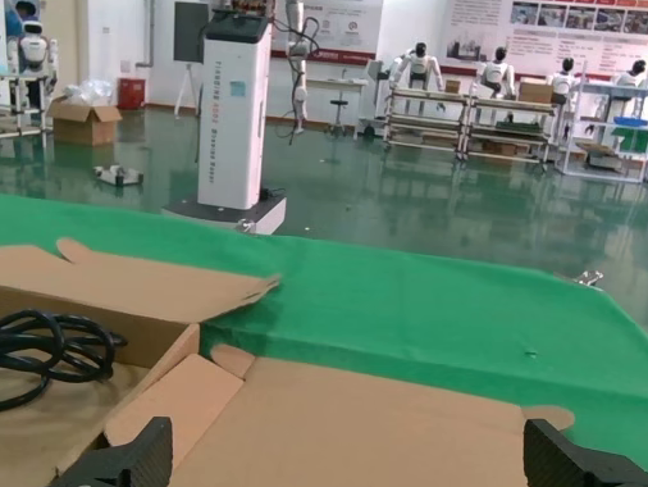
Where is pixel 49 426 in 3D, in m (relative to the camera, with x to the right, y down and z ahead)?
(-0.200, 0.133, 0.362)

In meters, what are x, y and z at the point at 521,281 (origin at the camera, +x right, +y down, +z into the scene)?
(0.282, 0.054, 0.726)

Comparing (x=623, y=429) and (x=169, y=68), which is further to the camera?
(x=169, y=68)

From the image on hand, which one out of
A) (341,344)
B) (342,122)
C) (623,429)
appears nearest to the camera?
(623,429)

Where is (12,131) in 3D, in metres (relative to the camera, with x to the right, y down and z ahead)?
(-3.157, -1.132, 4.907)

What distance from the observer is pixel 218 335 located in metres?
0.51

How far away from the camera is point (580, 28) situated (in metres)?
6.02

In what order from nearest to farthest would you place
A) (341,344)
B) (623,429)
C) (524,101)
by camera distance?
1. (623,429)
2. (341,344)
3. (524,101)

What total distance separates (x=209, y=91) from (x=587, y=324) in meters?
2.26

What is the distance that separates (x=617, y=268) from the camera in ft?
10.37

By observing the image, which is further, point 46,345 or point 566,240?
point 566,240

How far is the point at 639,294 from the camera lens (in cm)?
282.4

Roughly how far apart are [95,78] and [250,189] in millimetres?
4551

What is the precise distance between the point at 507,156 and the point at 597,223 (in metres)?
2.12

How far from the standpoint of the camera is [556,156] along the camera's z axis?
5.94 metres

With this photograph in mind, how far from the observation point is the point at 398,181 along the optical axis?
475.5cm

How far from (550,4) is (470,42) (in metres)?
1.00

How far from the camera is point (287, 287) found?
25.07 inches

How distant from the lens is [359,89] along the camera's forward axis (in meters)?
6.50

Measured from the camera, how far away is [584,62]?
611.8 cm

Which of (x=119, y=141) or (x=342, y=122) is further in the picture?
(x=342, y=122)

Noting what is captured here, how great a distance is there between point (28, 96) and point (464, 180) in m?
4.57

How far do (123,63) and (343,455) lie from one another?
24.157ft
